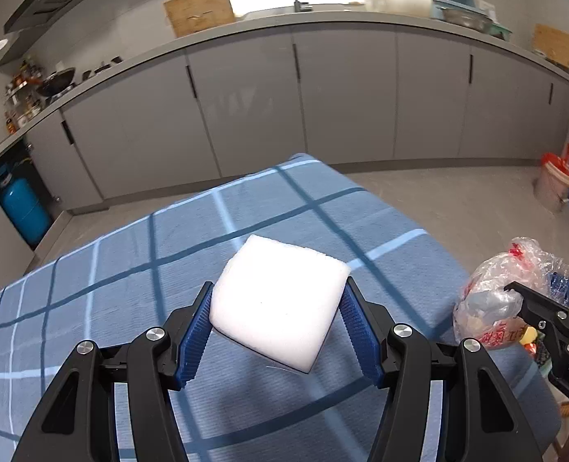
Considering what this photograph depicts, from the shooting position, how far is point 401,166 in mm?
1162

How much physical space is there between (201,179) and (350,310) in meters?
1.22

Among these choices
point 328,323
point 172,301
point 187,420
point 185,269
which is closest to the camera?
point 328,323

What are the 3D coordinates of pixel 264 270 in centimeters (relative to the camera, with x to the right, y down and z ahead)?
(-0.9, 1.8, 11.5)

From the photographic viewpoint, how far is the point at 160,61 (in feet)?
2.53

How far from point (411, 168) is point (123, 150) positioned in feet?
4.88

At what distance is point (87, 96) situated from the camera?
2.666 feet

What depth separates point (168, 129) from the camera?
99.8 cm

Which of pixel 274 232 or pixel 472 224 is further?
pixel 472 224

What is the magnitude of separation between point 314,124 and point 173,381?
108.7 centimetres

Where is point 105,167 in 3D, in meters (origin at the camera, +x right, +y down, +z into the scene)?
(-0.985, -0.340, 1.107)

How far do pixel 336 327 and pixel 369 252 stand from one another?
0.291 feet

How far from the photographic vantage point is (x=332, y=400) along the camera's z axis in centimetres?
15.9

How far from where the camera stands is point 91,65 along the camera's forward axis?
3.588ft

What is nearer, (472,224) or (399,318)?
(399,318)

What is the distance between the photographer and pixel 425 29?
66.3 cm

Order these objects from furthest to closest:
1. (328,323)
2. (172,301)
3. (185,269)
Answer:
(185,269), (172,301), (328,323)

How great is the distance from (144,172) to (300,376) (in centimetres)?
129.4

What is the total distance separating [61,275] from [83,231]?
1.31 m

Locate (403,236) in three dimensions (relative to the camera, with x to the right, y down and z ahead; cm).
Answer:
(13.3, 0.7, 26.1)

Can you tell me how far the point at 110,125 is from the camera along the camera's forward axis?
945 millimetres

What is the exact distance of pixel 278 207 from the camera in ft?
1.06

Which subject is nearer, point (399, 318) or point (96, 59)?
point (399, 318)
